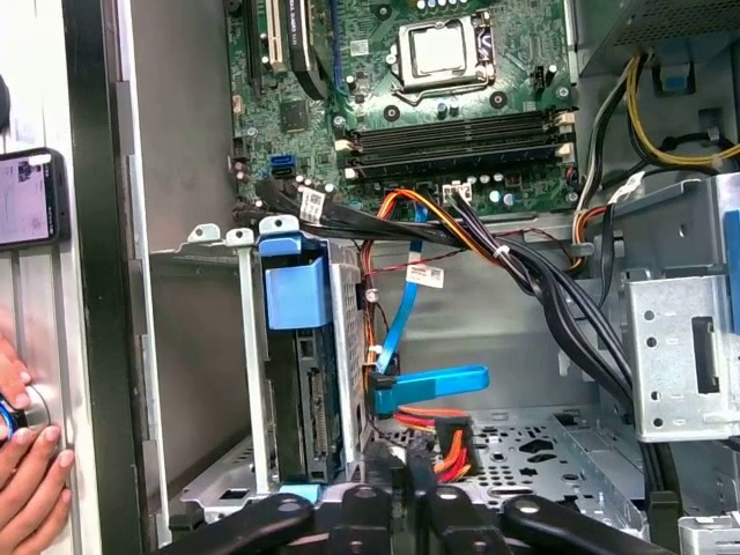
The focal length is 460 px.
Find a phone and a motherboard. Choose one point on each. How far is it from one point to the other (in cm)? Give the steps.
Phone: pixel (35, 199), depth: about 37.1 cm
Motherboard: pixel (363, 98), depth: about 32.9 cm
Gap in the image plane: about 27.7 cm
Depth gap = 37.1 - 32.9 = 4.2 cm
Total distance = sqrt(gap in the image plane^2 + depth gap^2) = sqrt(27.7^2 + 4.2^2) = 28.0 cm
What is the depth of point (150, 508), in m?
0.190
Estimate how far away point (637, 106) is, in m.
0.289
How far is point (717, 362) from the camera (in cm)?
16.7
